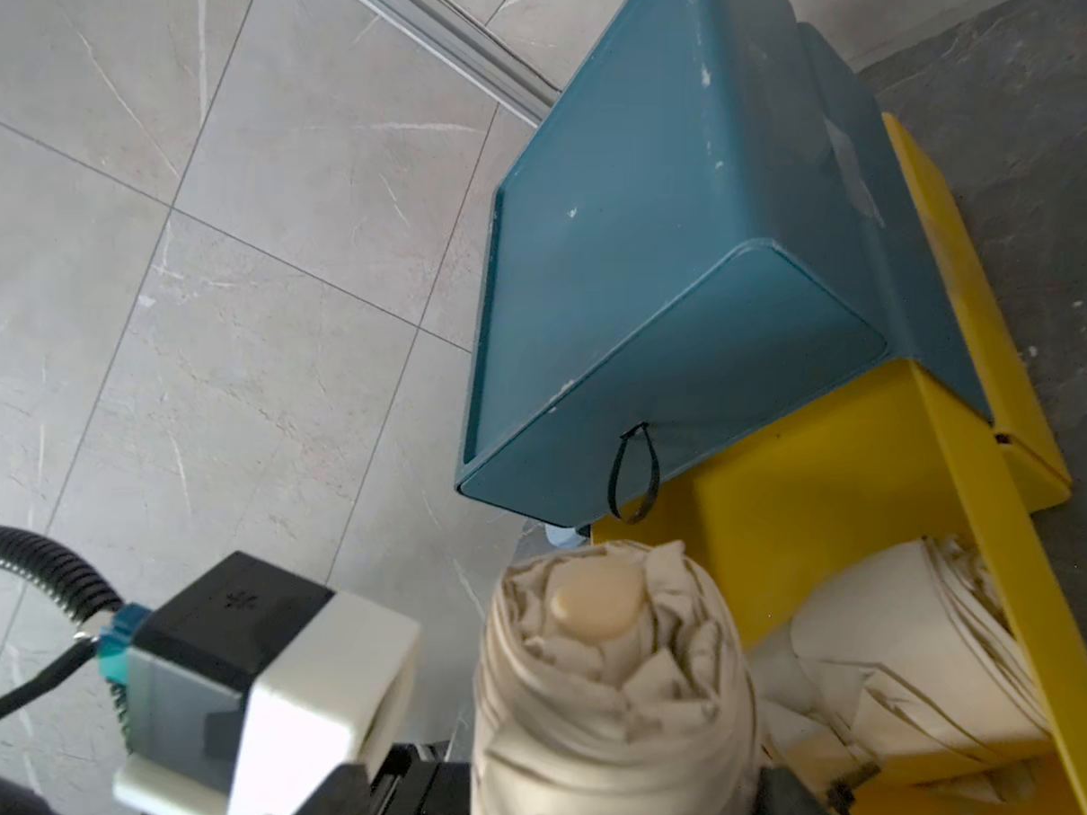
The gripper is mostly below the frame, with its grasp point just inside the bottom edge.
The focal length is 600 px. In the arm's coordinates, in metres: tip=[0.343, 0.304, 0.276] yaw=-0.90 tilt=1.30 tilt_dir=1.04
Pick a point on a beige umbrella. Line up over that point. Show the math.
Beige umbrella: pixel (605, 748)
Going straight down, the gripper lands at: (600, 796)
Error right in the picture ≈ 0.014 m
Error up in the picture ≈ 0.003 m
Picture right, in the arm's axes = (cos(yaw), sin(yaw)) = (cos(-0.90), sin(-0.90)) = (0.622, -0.783)
Picture up, in the arm's axes = (-sin(yaw), cos(yaw)) = (0.783, 0.622)
Move = error right × picture right + error up × picture up = 0.014 × (0.622, -0.783) + 0.003 × (0.783, 0.622) = (0.011, -0.009) m
New position = tip + move = (0.343, 0.304) + (0.011, -0.009) = (0.354, 0.295) m
Length of the move = √(0.011² + (-0.009)²) = 0.014 m
Already lined up (within 0.02 m)? 0.014 < 0.02, so yes
